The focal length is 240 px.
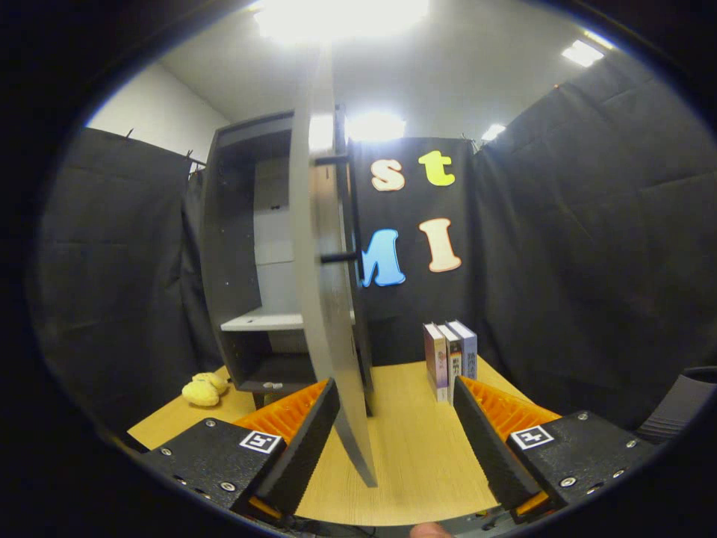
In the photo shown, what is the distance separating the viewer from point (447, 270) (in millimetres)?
1062

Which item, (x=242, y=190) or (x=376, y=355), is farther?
(x=376, y=355)

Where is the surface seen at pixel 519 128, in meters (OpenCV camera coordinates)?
(0.621, -0.684, 0.683)

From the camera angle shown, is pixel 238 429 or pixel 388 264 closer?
pixel 238 429

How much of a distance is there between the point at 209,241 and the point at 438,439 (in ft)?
2.458

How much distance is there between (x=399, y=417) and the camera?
0.504m

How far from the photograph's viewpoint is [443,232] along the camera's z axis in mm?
1083

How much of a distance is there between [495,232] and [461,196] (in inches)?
11.05

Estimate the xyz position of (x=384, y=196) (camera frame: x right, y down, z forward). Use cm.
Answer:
(11.4, -39.8, 112.7)

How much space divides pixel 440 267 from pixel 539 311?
498 mm

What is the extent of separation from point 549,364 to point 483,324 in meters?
0.412

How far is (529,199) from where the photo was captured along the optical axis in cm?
72.9

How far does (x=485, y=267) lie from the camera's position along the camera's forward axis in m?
1.024

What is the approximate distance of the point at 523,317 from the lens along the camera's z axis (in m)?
0.796

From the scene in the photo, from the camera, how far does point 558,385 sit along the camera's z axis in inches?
22.32

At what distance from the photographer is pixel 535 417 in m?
0.067

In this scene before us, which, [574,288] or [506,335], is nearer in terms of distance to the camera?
[574,288]

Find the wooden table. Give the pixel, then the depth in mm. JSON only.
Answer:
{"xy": [406, 447], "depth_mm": 375}
